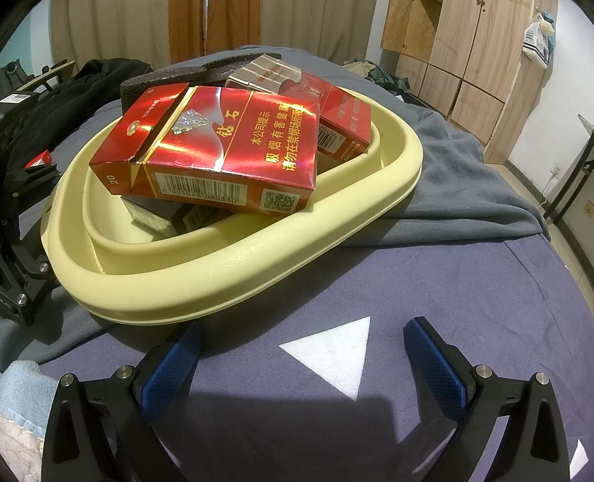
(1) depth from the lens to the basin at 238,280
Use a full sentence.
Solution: In camera coordinates, the basin at 238,280 has a depth of 2.8 inches.
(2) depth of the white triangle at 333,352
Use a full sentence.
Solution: In camera coordinates, the white triangle at 333,352 has a depth of 4.1 inches.
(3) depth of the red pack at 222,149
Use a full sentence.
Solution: In camera coordinates, the red pack at 222,149 has a depth of 3.0 inches.
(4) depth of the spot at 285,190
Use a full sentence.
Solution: In camera coordinates, the spot at 285,190 has a depth of 3.0 inches.
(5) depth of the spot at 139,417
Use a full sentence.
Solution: In camera coordinates, the spot at 139,417 has a depth of 1.7 inches.
